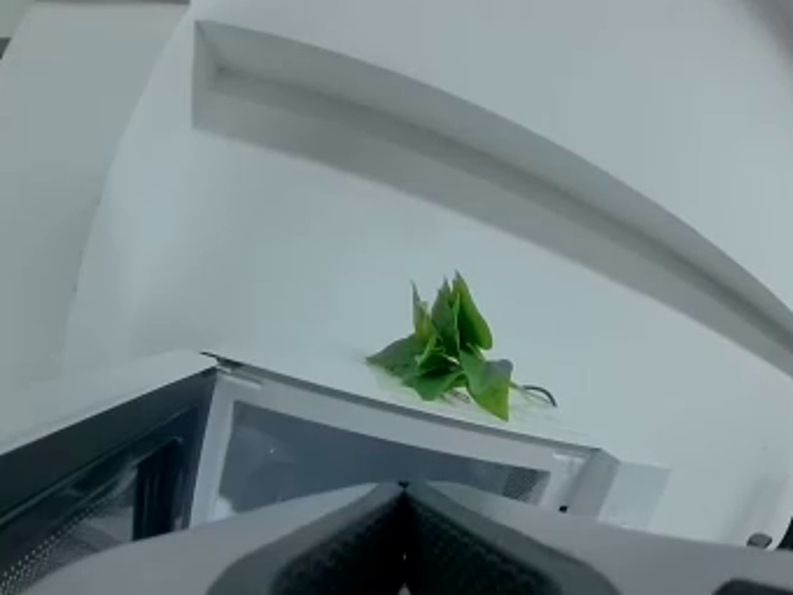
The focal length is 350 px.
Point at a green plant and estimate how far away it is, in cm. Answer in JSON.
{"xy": [437, 358], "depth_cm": 34.0}
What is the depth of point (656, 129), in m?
0.62
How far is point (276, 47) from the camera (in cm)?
50.4
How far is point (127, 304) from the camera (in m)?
0.56
